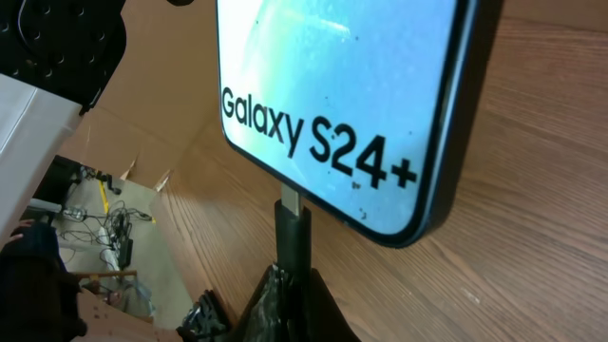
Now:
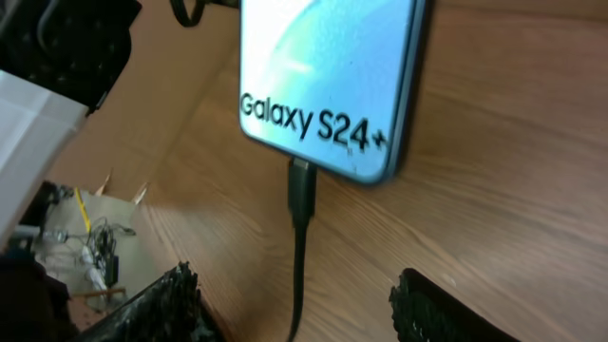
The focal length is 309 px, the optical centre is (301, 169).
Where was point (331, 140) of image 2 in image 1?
moved
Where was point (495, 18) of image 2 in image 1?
[542, 31]
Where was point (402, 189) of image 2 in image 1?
hidden
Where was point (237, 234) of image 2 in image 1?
[255, 230]
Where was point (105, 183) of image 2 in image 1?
[130, 169]
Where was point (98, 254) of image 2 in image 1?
[114, 235]
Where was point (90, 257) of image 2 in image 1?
[106, 238]
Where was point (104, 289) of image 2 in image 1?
[117, 270]
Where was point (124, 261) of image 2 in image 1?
[138, 245]
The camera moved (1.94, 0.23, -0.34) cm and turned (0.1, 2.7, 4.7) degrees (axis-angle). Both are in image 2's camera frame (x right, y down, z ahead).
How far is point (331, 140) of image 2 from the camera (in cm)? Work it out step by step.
Match in image 1: it moved, so can't triangulate
Depth by eye ≈ 8.9 cm
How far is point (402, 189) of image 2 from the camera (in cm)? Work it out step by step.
Match in image 1: hidden, so can't triangulate
Depth by eye ≈ 49.0 cm
